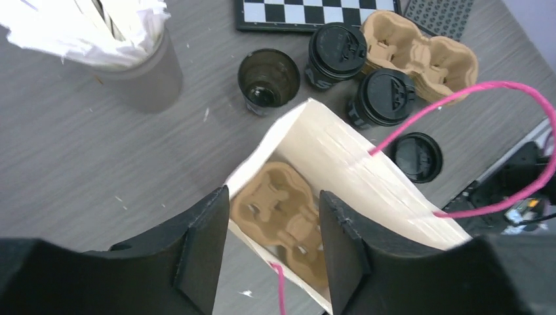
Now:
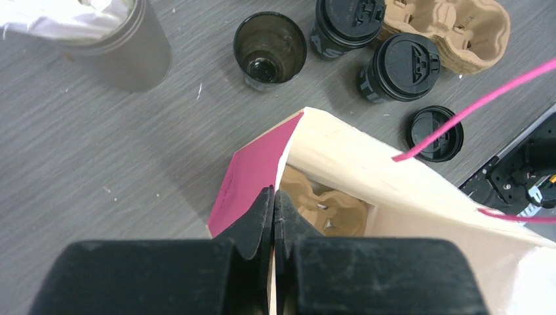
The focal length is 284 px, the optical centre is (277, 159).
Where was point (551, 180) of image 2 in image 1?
[529, 204]
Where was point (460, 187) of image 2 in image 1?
[444, 207]
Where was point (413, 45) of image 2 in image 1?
[392, 79]
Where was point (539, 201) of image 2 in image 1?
[518, 223]
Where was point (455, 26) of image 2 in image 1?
[431, 64]
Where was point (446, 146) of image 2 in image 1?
[428, 169]
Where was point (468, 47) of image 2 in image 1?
[444, 83]
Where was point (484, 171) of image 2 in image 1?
[465, 194]
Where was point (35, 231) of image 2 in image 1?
[50, 234]
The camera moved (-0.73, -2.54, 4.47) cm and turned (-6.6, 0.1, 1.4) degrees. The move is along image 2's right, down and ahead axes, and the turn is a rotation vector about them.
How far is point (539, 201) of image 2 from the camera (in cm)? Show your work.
In image 1: (518, 223)
Lens distortion: small
Corrected for the turn = (518, 223) rotated by (6.6, -0.1, -1.4) degrees = (514, 184)
Disparity in x = 514 - 539 = -25 px
Pixels from centre = 514 - 277 = 237 px
Depth = (focal length · move right - pixels from centre · move ahead) / disparity = (284 · (-0.73) - 237 · 4.47) / (-25) = (-207.32 - 1059.39) / (-25) = -1266.71 / (-25) = 50.7 cm
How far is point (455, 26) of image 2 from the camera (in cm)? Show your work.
In image 1: (431, 64)
Lens distortion: small
Corrected for the turn = (431, 64) rotated by (6.6, -0.1, -1.4) degrees = (435, 22)
Disparity in x = 435 - 455 = -20 px
Pixels from centre = 435 - 277 = 158 px
Depth = (focal length · move right - pixels from centre · move ahead) / disparity = (284 · (-0.73) - 158 · 4.47) / (-20) = (-207.32 - 706.26) / (-20) = -913.58 / (-20) = 45.7 cm
